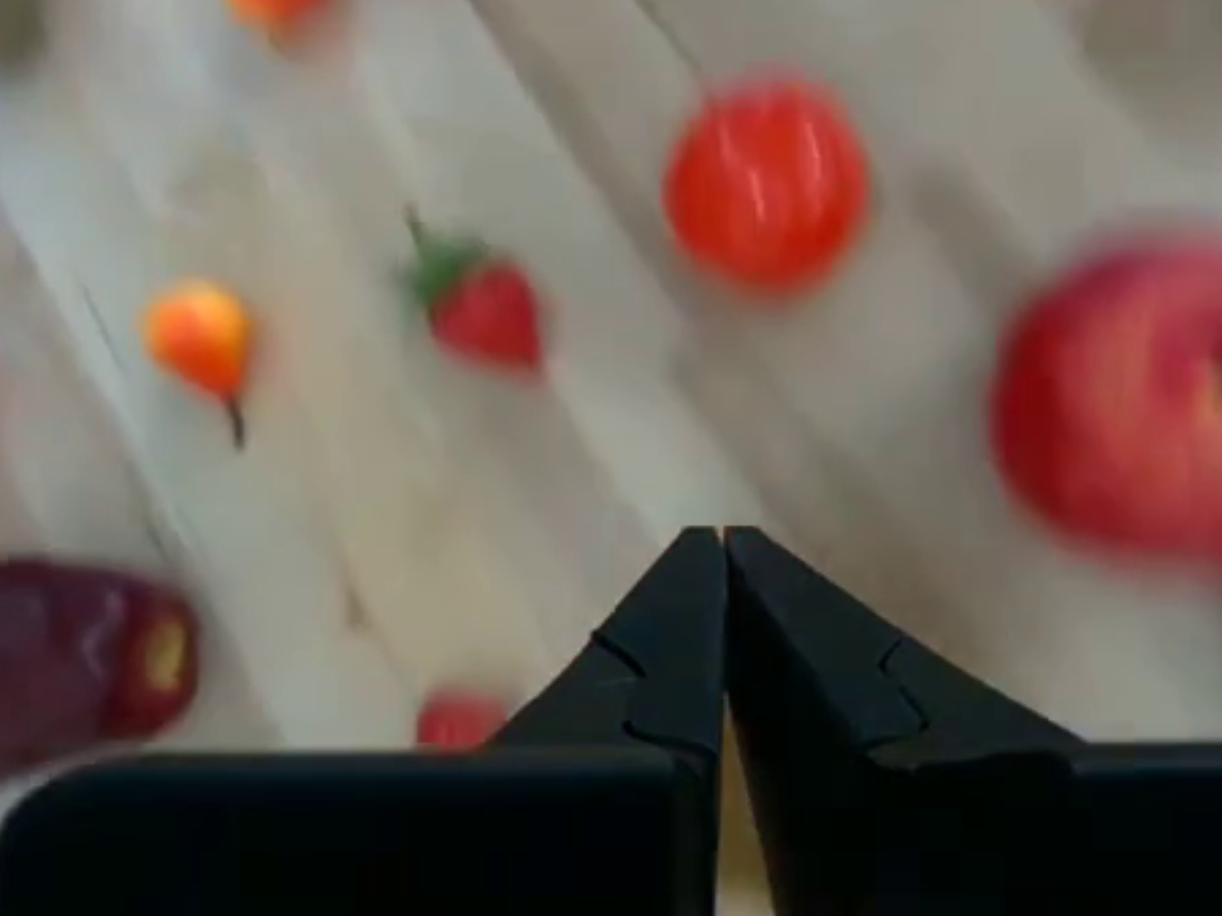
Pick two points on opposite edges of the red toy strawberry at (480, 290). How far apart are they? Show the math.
Actual span ≈ 3.1 cm
Endpoints: (419, 295), (530, 286)
Span in the image = √((530 − 419)² + (295 − 286)²) = 111 px
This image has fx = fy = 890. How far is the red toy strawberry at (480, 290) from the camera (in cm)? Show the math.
Distance from the camera = focal length × actual span / span in the image = 890 × 3.1 / 111 = 24.9 cm
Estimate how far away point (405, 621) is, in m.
0.270
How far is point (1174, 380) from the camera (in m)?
0.170
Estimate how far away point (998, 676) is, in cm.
23.4
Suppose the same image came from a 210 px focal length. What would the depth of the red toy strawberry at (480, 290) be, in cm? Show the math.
Distance from the camera = focal length × actual span / span in the image = 210 × 3.1 / 111 = 5.9 cm
